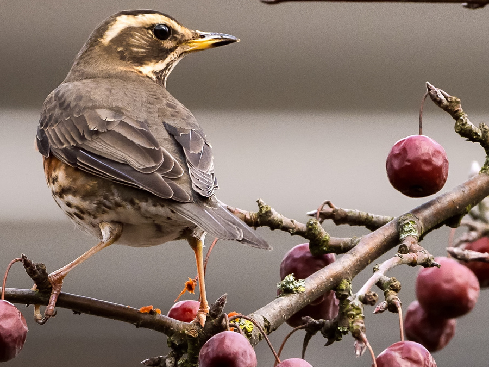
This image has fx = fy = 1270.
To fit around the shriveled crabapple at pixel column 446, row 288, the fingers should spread 3 cm.
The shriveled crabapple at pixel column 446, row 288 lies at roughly 61 cm from the camera.
